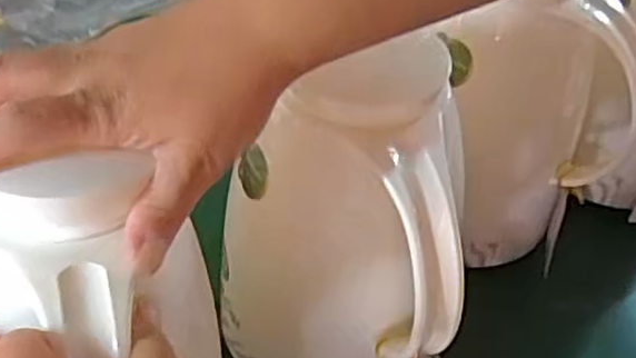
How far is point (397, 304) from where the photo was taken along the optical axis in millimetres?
424

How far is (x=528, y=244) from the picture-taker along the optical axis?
604mm

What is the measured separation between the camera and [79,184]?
0.888 ft

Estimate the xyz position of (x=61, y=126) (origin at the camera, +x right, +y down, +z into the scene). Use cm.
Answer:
(-10.1, -2.1, 27.2)

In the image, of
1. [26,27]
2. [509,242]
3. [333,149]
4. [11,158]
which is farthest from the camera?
[26,27]

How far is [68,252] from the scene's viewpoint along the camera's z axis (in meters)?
0.278

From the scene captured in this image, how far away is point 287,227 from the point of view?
1.355 ft

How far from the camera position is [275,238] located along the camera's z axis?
417mm

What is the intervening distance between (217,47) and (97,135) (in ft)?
0.196

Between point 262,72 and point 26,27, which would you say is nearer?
point 262,72

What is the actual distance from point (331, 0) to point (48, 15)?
623 millimetres

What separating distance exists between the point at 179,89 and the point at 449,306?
191mm

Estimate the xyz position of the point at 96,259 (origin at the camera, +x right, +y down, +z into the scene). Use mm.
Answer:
(-88, 32, 278)

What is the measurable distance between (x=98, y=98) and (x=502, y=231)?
0.386m

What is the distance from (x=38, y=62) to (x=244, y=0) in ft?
0.300

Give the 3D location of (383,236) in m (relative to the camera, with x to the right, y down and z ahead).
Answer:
(0.034, 0.031, 0.403)

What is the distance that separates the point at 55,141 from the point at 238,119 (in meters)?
0.073

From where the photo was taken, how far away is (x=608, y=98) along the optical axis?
23.89 inches

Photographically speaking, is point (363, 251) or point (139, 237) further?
point (363, 251)

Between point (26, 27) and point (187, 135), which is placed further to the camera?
point (26, 27)

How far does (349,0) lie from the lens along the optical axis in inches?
11.03

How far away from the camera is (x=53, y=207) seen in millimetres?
263

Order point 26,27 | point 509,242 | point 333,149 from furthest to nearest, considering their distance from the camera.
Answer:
point 26,27 → point 509,242 → point 333,149
